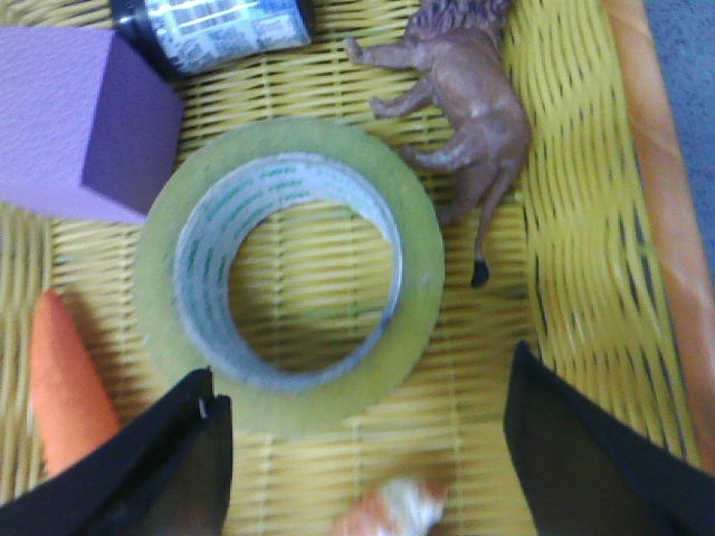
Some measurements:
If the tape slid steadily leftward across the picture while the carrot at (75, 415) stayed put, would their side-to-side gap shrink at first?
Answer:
yes
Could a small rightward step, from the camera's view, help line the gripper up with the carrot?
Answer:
no
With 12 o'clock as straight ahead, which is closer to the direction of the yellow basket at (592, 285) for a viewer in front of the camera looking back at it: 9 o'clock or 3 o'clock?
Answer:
9 o'clock
